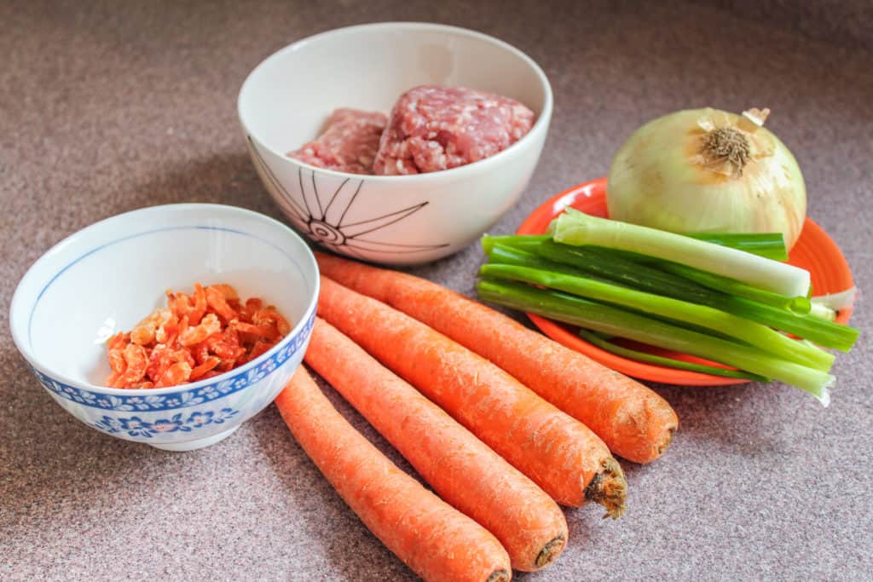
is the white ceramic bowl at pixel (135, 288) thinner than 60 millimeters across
no
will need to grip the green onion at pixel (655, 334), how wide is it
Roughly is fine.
The green onion at pixel (655, 334): about 10 millimeters.
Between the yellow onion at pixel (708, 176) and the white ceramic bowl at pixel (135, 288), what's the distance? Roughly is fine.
Roughly 236 millimeters in a straight line.
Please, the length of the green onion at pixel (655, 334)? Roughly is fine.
I'd say 145 millimeters.
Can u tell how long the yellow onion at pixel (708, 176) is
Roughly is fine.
Approximately 79 millimeters.
